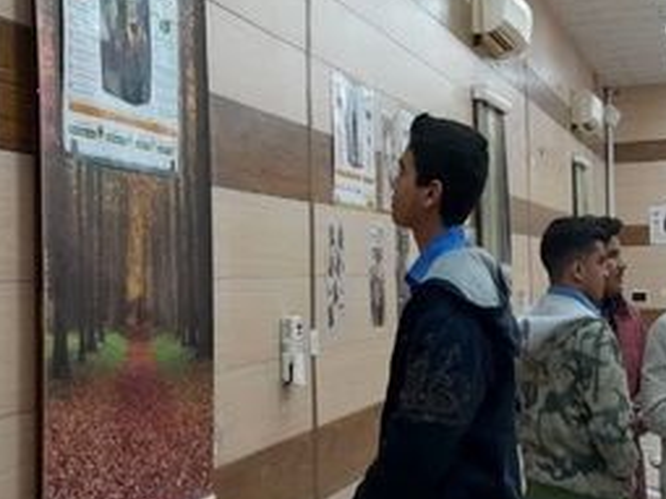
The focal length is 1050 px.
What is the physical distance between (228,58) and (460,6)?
3.21 m

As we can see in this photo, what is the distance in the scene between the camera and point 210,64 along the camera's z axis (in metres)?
2.67

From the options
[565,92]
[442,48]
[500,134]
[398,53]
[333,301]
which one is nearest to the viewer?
[333,301]

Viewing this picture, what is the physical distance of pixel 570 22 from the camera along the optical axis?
32.1 ft

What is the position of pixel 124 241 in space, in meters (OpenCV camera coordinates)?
(-0.44, -0.02, 2.14)

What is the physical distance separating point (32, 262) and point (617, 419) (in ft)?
5.59

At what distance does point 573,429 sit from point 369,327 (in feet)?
3.99

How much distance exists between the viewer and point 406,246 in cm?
448

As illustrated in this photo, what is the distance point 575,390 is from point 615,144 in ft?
37.5

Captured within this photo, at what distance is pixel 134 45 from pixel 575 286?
1.58 metres

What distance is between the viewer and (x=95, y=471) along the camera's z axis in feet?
6.61

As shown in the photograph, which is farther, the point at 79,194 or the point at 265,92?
the point at 265,92

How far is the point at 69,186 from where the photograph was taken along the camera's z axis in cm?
194

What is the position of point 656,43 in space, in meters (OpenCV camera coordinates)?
(3.27, -2.11, 10.96)

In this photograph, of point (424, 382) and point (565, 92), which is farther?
point (565, 92)

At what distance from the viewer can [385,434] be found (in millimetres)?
2196

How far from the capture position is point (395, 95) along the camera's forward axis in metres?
4.44

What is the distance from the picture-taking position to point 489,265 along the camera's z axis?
2307 millimetres

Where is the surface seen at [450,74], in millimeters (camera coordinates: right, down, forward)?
(601, -910, 5477)

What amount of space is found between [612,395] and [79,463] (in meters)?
1.54

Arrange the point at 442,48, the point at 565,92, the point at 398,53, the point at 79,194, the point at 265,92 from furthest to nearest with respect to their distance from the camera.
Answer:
the point at 565,92 > the point at 442,48 > the point at 398,53 > the point at 265,92 > the point at 79,194

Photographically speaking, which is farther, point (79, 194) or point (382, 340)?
point (382, 340)

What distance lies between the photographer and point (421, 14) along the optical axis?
4.92 metres
